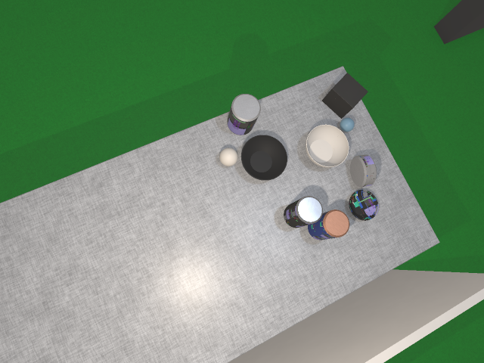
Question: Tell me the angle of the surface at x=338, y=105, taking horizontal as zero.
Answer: About 90°

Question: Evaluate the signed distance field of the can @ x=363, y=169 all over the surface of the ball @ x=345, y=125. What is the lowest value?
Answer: About 3.2 inches

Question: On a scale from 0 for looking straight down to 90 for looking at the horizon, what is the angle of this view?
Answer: About 15°

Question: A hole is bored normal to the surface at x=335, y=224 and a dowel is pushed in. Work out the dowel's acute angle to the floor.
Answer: About 90°

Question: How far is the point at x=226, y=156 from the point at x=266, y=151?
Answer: About 4.9 inches

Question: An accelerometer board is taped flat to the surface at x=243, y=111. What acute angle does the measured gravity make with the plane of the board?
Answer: About 90°

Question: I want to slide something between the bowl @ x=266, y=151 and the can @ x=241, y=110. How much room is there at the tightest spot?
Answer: About 1.0 inches

